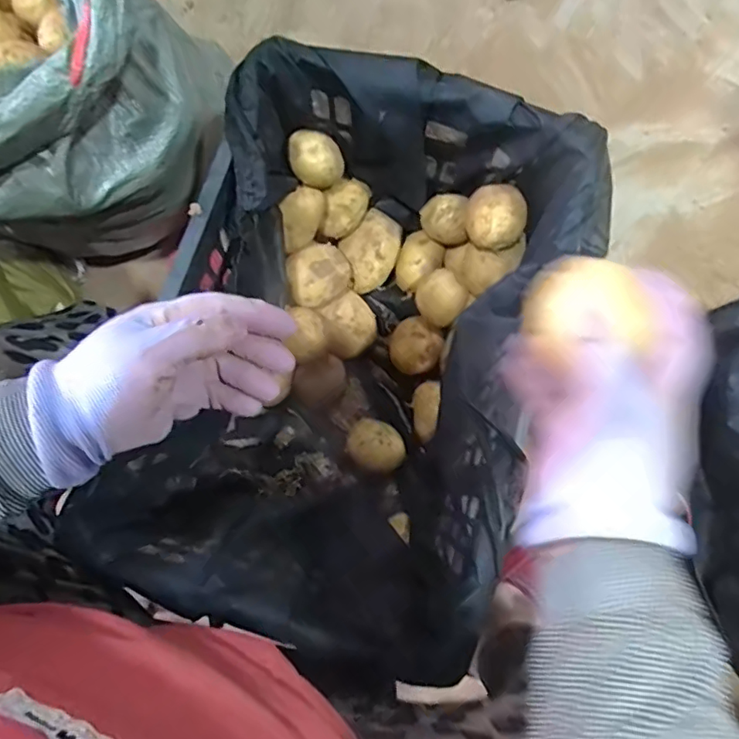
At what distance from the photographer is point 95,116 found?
0.52m

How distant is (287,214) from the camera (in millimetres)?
621

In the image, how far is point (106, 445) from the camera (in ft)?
1.09

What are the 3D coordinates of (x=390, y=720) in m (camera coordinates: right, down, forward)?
(0.015, 0.247, 0.393)

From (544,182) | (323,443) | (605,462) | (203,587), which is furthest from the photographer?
(323,443)

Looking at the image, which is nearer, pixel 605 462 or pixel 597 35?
pixel 605 462

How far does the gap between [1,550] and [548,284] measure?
15.98 inches

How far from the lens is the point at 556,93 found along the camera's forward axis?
79.8 cm

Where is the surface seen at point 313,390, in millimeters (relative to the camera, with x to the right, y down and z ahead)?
(-72, 27, 721)

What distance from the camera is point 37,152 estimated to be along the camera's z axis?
1.590 ft

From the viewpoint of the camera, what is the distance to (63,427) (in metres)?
0.31

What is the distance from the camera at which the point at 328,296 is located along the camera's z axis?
674 millimetres

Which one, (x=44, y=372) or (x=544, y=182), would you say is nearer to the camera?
(x=44, y=372)

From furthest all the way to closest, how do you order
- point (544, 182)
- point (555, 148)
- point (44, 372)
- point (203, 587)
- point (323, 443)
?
point (323, 443) > point (544, 182) > point (555, 148) > point (203, 587) > point (44, 372)

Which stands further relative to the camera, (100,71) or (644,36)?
(644,36)

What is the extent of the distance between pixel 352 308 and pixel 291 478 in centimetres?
23.3

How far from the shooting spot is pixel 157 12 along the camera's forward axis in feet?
1.85

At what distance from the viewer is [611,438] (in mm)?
264

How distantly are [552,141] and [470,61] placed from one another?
1.285 ft

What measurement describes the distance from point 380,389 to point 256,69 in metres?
0.40

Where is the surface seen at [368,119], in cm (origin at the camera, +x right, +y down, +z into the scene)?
(-0.1, -24.9, 55.7)

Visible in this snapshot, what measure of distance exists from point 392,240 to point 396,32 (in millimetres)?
398

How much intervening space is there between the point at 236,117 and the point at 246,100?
0.02 meters
